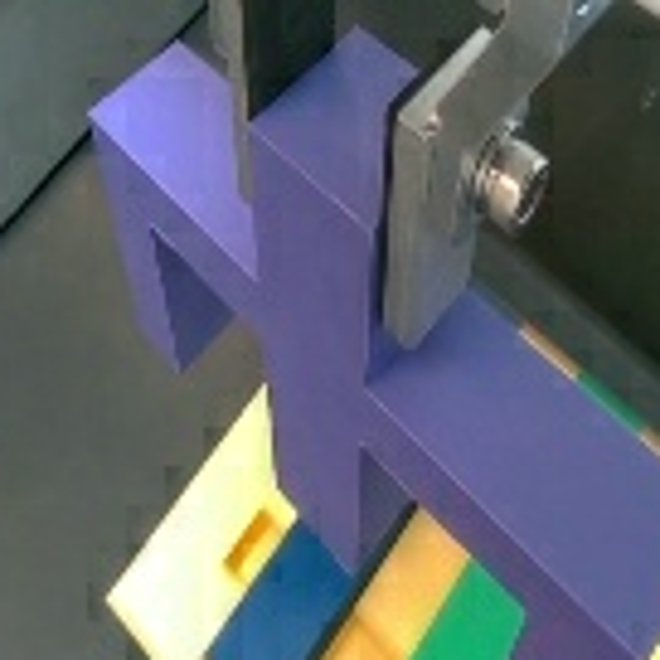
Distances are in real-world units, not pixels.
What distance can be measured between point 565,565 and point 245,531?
27.4cm

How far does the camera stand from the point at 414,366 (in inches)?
6.19

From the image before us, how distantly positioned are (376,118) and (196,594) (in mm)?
279

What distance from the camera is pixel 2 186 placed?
52.6 cm

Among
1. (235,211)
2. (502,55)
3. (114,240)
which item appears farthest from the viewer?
(114,240)

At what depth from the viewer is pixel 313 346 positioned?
163mm

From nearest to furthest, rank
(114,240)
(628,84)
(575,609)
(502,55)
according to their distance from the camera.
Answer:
(502,55) < (575,609) < (628,84) < (114,240)

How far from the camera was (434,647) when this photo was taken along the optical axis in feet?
1.103

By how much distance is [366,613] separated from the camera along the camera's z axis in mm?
369

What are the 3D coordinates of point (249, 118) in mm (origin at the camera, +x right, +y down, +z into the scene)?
(-15, -29, 143)

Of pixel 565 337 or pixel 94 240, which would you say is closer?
pixel 565 337

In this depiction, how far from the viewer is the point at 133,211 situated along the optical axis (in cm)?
20.3

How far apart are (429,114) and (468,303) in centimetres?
5.8

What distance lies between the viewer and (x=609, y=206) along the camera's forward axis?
44.2 centimetres

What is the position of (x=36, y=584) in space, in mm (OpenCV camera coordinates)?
(-174, 114, 437)

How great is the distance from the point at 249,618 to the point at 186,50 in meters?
0.209

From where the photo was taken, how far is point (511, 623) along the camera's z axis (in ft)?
1.112

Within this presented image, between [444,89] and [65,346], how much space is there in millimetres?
427

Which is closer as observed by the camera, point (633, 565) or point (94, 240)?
point (633, 565)

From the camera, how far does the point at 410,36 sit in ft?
1.585

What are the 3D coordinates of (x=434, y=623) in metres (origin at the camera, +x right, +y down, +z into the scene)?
(0.047, 0.100, 0.340)

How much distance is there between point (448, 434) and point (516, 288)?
359 millimetres

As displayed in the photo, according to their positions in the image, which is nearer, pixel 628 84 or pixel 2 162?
pixel 628 84
